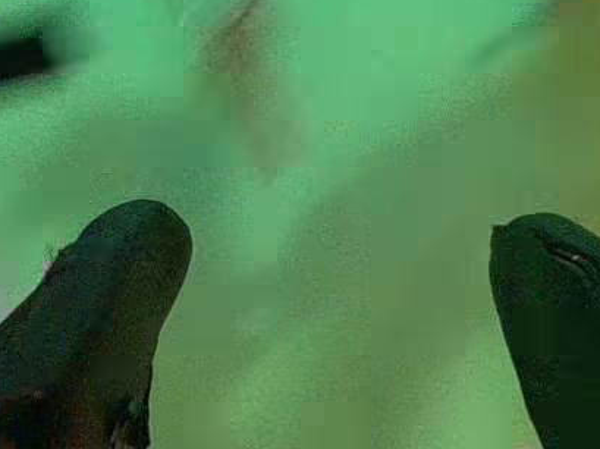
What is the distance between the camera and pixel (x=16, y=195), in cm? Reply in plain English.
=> 17 centimetres or so.
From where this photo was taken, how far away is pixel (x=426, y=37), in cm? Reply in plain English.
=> Roughly 18 centimetres.
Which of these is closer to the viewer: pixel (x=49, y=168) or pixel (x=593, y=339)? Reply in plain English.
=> Pixel (x=593, y=339), it seems.
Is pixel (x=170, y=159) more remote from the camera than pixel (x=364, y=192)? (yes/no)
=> no
